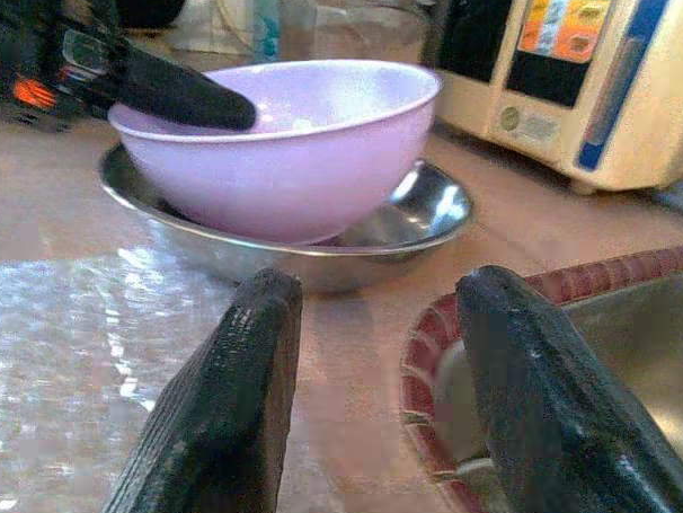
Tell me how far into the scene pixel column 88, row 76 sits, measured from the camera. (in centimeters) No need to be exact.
That's 18 cm.
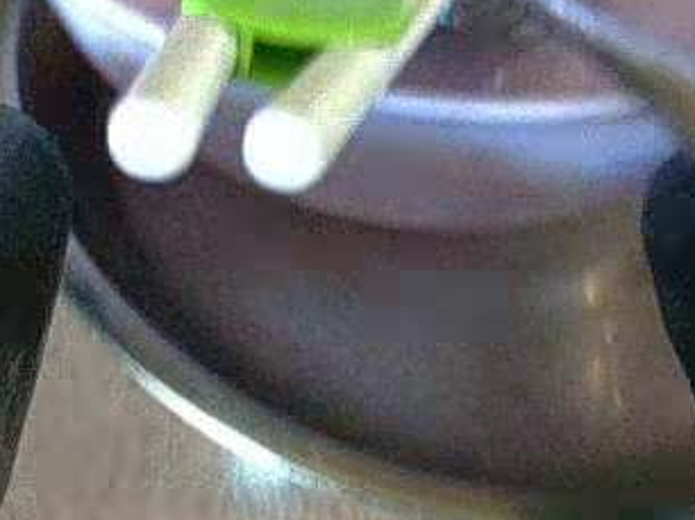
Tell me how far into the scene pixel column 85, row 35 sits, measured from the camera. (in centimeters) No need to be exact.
That's 12 cm.
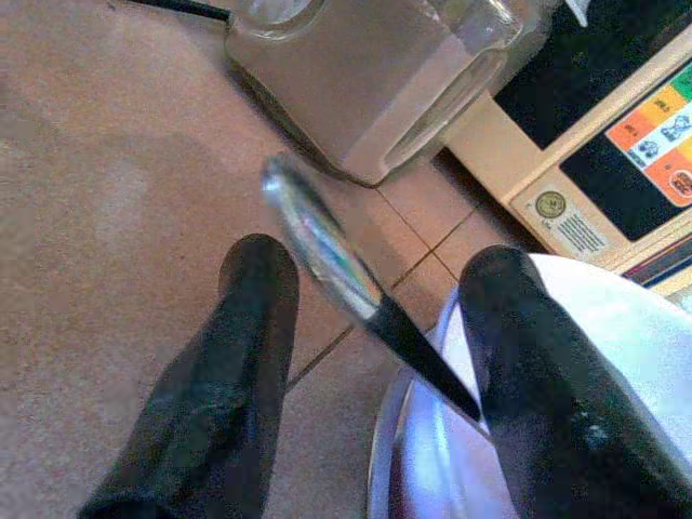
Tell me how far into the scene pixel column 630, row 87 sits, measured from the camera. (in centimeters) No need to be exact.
That's 26 cm.
